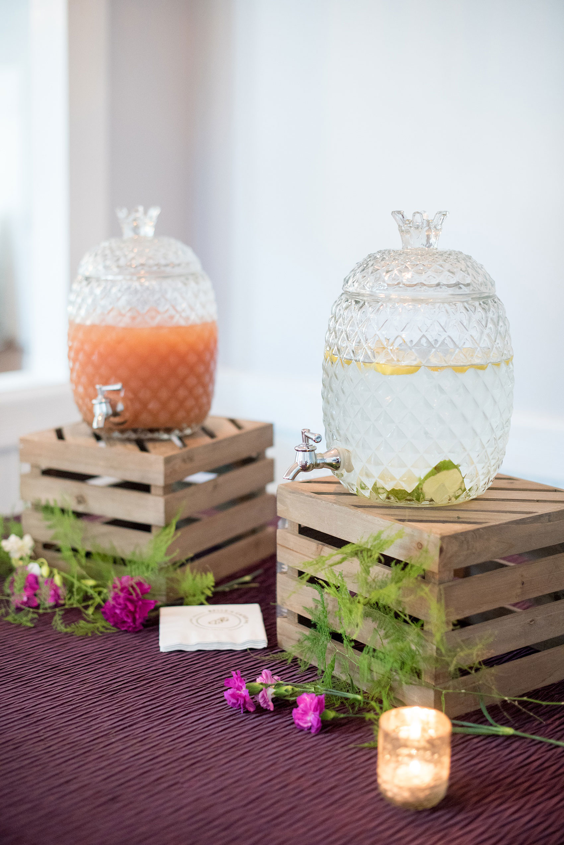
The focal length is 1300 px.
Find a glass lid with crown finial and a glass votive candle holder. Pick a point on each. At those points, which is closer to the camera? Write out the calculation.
Glass lid with crown finial: at (419, 265), depth ≈ 141.7 cm
Glass votive candle holder: at (414, 756), depth ≈ 123.0 cm
Comparison: 123.0 < 141.7
Closer: glass votive candle holder
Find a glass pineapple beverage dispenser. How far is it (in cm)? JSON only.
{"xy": [414, 376], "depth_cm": 138.2}
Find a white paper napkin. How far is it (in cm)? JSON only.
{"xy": [211, 628], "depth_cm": 162.9}
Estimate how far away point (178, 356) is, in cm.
174.1
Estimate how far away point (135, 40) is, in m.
2.335
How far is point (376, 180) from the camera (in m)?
2.129
